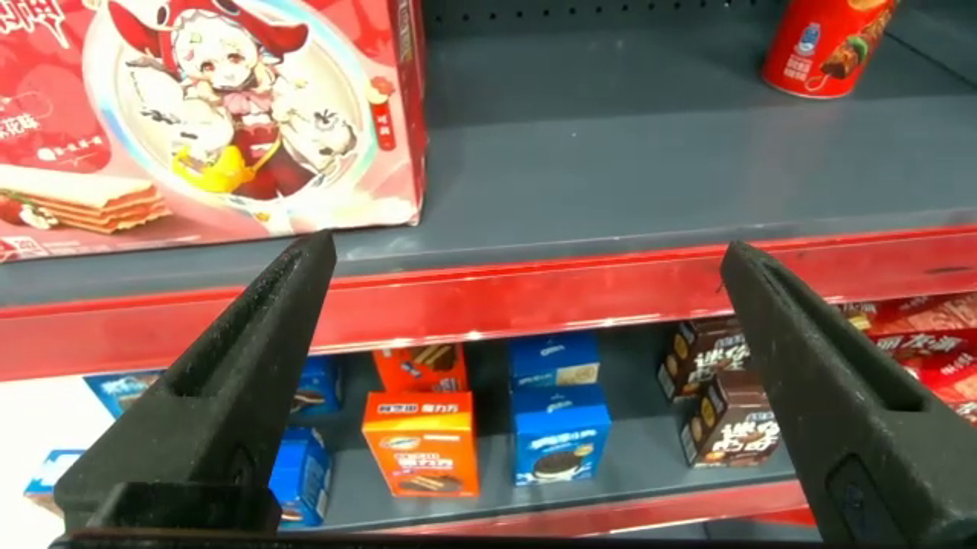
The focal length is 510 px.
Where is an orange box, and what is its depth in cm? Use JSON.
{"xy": [420, 443], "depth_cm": 47.9}
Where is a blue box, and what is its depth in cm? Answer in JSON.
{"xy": [561, 435], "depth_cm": 50.5}
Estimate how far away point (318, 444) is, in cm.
55.7
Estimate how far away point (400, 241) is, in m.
0.266
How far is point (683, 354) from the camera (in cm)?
59.7
